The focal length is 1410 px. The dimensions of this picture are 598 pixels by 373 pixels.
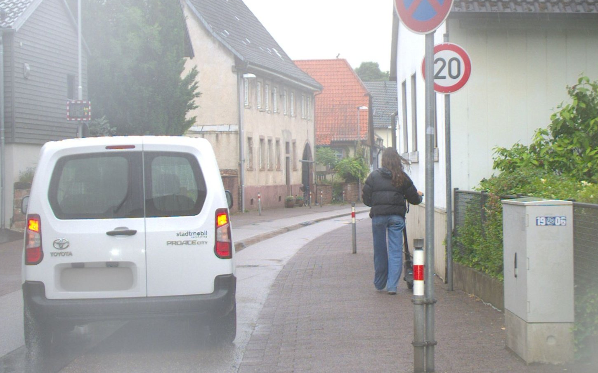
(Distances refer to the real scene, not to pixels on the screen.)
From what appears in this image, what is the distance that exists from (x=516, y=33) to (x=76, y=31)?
78.0ft

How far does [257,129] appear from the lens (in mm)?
66340

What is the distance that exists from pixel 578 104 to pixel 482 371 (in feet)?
28.7

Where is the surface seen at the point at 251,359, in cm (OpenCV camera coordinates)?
(-37, 131, 1082)

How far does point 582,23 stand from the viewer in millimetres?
17166

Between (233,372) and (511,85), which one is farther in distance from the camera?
(511,85)

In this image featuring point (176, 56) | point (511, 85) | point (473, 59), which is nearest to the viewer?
point (473, 59)

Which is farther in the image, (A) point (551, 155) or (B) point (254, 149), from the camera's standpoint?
(B) point (254, 149)

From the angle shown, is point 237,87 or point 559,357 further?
point 237,87

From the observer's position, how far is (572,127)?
1653 cm

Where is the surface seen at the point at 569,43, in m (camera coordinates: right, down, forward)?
(3.35, -1.77, 17.59)

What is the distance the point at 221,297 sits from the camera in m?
11.2

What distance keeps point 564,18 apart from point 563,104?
1146 millimetres

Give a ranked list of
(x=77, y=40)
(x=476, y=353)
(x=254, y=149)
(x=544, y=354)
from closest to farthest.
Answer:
(x=544, y=354) < (x=476, y=353) < (x=77, y=40) < (x=254, y=149)

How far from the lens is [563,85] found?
17576 millimetres

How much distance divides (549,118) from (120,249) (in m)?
8.00

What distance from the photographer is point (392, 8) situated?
9.45 meters

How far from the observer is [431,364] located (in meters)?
9.52

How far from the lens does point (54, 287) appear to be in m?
11.1

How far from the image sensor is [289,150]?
74.5 m

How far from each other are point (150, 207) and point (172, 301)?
2.56ft

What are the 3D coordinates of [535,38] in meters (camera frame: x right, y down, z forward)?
(2.94, -1.82, 17.57)

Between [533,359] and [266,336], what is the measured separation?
10.00 feet
